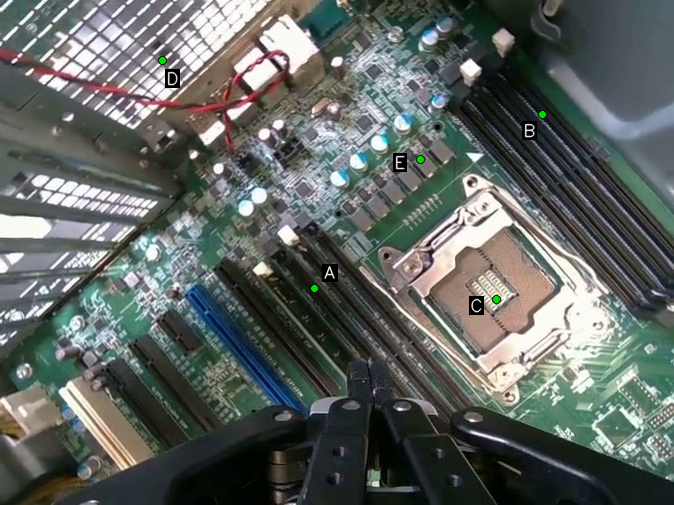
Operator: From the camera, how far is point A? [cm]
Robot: Around 20.9 centimetres.
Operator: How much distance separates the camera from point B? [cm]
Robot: Around 20.1 centimetres.
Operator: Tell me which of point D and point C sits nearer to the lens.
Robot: Point D.
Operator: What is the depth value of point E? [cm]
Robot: Around 20.2 centimetres.
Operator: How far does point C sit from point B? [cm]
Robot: Around 9.3 centimetres.
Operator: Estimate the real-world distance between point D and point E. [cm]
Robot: Around 12.0 centimetres.
